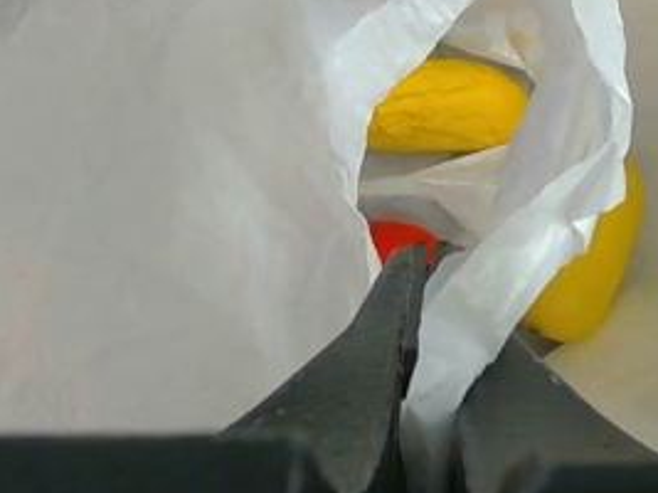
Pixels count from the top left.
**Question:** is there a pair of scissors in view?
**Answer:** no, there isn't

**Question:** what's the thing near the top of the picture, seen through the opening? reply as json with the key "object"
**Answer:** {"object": "yellow rounded oblong item, maybe a fruit"}

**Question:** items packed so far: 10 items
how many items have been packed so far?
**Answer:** 10 items

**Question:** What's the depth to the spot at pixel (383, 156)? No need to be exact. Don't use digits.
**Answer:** nineteen inches

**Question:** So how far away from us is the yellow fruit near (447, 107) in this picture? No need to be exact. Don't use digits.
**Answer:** nineteen inches

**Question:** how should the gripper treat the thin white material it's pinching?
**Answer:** gently, so it doesn't tear

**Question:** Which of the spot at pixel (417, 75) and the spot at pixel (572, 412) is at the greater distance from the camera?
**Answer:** the spot at pixel (417, 75)

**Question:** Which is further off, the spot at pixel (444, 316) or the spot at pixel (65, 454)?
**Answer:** the spot at pixel (444, 316)

